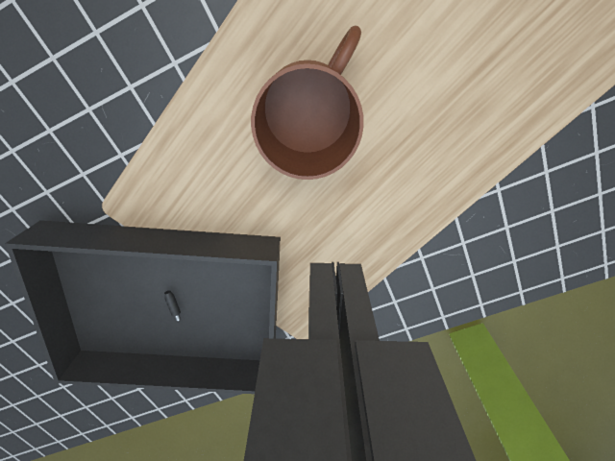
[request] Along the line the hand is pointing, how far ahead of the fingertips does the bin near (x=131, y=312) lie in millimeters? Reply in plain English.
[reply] The approach depth from the fingertips to the bin near (x=131, y=312) is about 274 millimeters.
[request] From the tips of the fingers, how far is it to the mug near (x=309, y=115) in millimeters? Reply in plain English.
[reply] Distance from the fingertips to the mug near (x=309, y=115): 271 millimeters.
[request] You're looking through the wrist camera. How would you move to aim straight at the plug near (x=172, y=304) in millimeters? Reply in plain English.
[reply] Getting the TCP in line with the plug near (x=172, y=304) takes 184 millimeters to the left and 218 millimeters down.
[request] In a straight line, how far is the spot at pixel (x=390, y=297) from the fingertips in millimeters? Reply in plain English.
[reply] The distance separating the spot at pixel (x=390, y=297) from the fingertips is 367 millimeters.
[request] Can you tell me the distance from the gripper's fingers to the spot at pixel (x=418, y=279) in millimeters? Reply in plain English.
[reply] Measured at the fingertips, my distance to the spot at pixel (x=418, y=279) is 361 millimeters.
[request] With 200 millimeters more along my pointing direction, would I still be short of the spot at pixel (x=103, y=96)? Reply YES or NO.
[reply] YES
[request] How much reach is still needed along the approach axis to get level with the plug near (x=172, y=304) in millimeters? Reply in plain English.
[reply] The along-axis distance from the fingertips to the plug near (x=172, y=304) works out to 262 millimeters.
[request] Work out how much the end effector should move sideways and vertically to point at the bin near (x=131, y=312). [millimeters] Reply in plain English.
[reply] To center the bin near (x=131, y=312) on the tool axis, the gripper moves 247 millimeters to the left and 240 millimeters down.
